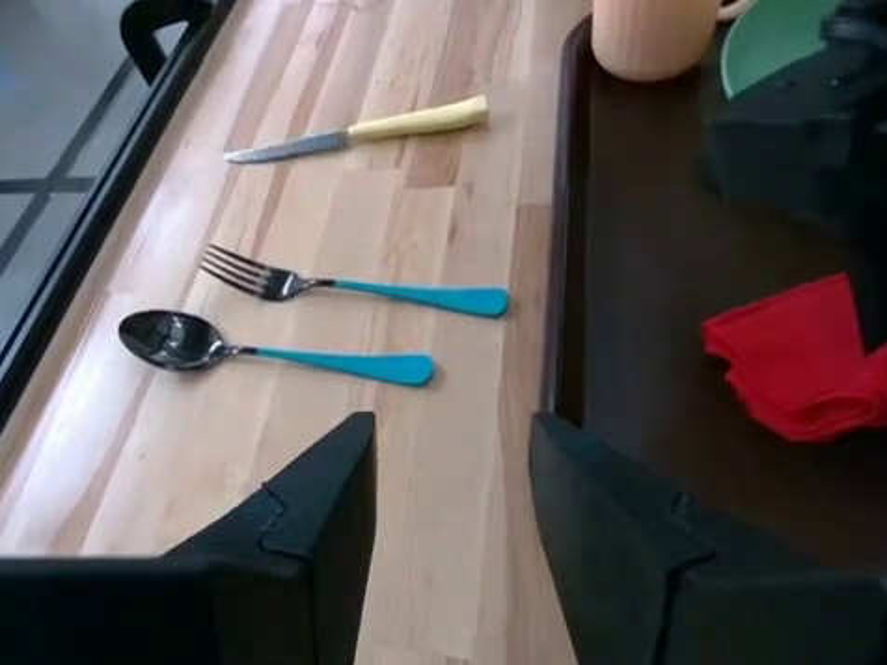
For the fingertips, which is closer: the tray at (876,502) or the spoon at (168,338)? The tray.
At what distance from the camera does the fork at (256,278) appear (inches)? 16.0 in.
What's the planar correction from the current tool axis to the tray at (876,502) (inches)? Right: 7.6 in, down: 3.9 in.
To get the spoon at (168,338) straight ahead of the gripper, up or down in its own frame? Down.
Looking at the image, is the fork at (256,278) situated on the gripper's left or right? Left.
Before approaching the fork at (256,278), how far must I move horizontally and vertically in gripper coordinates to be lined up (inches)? Left: 4.4 in, down: 1.7 in.
